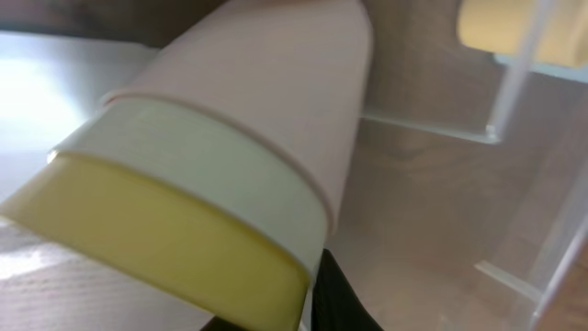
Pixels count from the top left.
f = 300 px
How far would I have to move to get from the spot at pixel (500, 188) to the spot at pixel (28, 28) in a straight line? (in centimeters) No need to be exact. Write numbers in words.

Fifty-four centimetres.

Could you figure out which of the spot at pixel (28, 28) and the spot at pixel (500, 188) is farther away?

The spot at pixel (500, 188).

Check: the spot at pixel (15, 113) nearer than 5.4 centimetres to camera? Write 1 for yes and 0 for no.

0

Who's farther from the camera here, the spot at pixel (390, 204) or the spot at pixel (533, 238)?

The spot at pixel (533, 238).

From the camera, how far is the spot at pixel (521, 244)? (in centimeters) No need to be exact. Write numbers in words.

Forty-eight centimetres.

